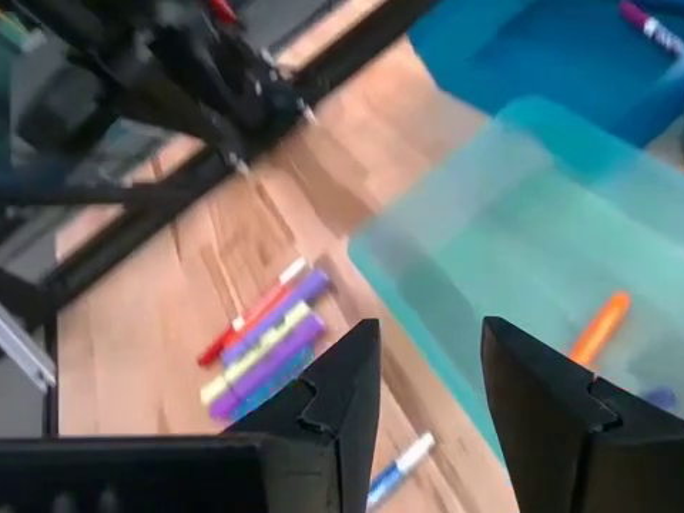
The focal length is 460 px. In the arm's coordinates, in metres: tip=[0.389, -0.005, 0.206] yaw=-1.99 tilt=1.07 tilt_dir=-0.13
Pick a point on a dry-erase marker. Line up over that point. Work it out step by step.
Dry-erase marker: pixel (657, 29)
Where the gripper would land: (584, 488)
Offset right in the picture ~ 0.149 m
Offset up in the picture ~ 0.350 m
Picture right, in the arm's axes = (cos(yaw), sin(yaw)) = (cos(-1.99), sin(-1.99)) = (-0.407, -0.913)
Picture up, in the arm's axes = (-sin(yaw), cos(yaw)) = (0.913, -0.407)
Move = offset right * picture right + offset up * picture up = 0.149 * (-0.407, -0.913) + 0.350 * (0.913, -0.407) = (0.259, -0.278) m
Target = tip + move = (0.389, -0.005) + (0.259, -0.278) = (0.648, -0.283) m
Length of the move = sqrt(0.259**2 + (-0.278)**2) = 0.380 m
Already lined up (within 0.02 m)? 0.380 >= 0.02, so no
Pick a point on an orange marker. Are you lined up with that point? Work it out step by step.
Orange marker: pixel (597, 334)
Where the gripper would land: (584, 488)
Offset right in the picture ~ 0.029 m
Offset up in the picture ~ 0.084 m
Picture right, in the arm's axes = (cos(yaw), sin(yaw)) = (cos(-1.99), sin(-1.99)) = (-0.407, -0.913)
Picture up, in the arm's axes = (-sin(yaw), cos(yaw)) = (0.913, -0.407)
Move = offset right * picture right + offset up * picture up = 0.029 * (-0.407, -0.913) + 0.084 * (0.913, -0.407) = (0.065, -0.061) m
Target = tip + move = (0.389, -0.005) + (0.065, -0.061) = (0.454, -0.066) m
Length of the move = sqrt(0.065**2 + (-0.061)**2) = 0.089 m
Lined up (within 0.02 m)? 0.089 >= 0.02, so no
